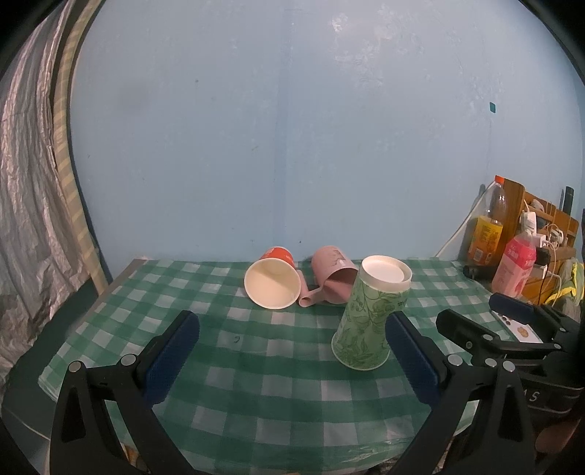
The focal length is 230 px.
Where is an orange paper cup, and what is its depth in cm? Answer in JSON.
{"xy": [271, 281], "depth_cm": 37.6}
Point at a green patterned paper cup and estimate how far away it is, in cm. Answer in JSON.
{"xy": [382, 281], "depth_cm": 20.7}
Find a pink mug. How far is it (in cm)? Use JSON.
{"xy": [332, 259], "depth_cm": 37.7}
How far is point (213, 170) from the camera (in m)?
0.407
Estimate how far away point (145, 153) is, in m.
0.375
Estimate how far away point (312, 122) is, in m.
0.379
